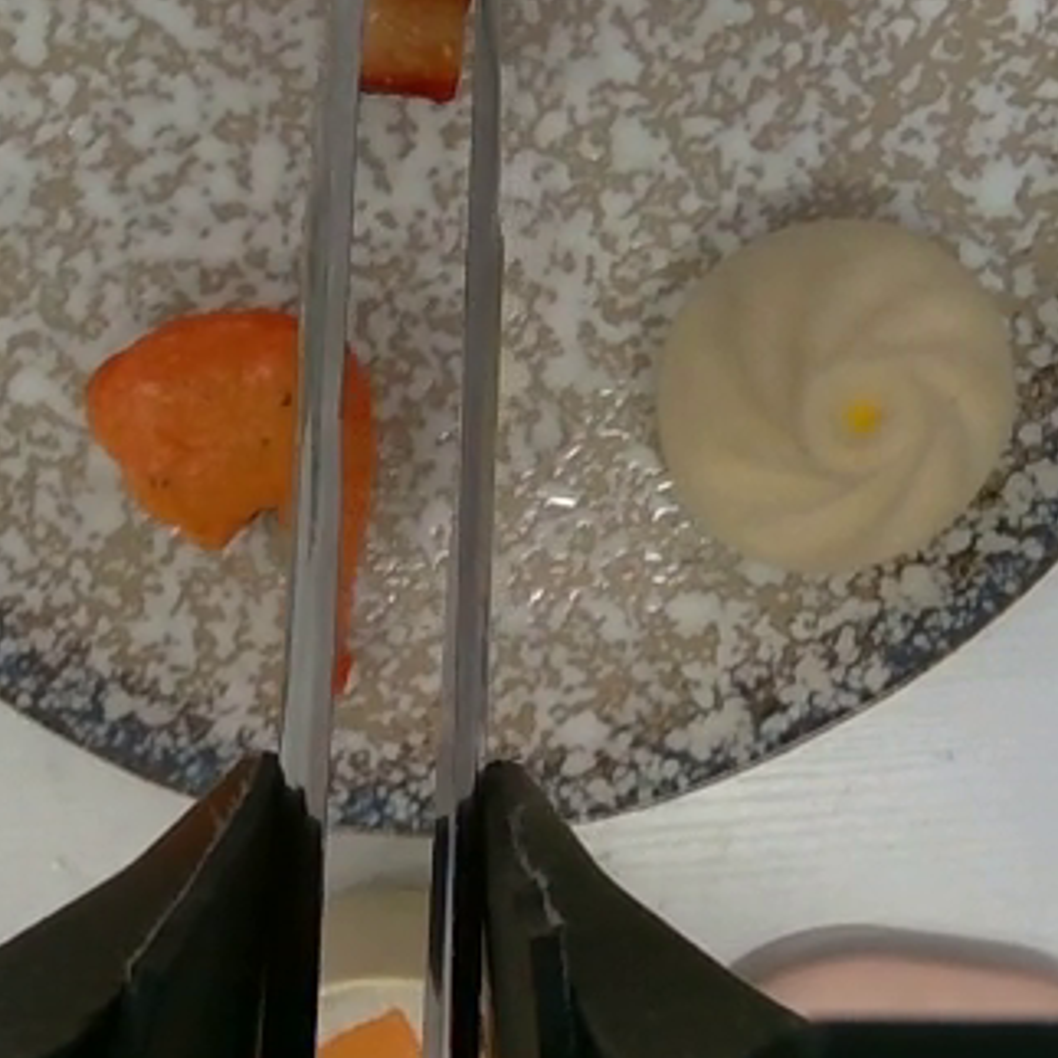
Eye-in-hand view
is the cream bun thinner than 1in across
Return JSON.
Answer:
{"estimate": false}
